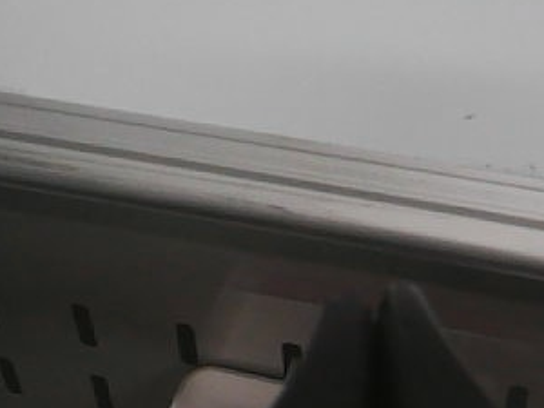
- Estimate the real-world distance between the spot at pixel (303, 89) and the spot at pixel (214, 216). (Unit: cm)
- 4.1 cm
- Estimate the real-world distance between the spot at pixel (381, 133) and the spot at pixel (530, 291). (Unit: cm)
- 5.2 cm
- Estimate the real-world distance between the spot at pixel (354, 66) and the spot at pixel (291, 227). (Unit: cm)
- 4.6 cm
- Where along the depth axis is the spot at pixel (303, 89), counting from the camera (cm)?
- 21.7 cm
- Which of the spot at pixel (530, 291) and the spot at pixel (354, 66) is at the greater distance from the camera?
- The spot at pixel (354, 66)
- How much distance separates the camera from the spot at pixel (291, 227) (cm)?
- 19.5 cm
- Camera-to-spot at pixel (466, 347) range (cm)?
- 20.3 cm
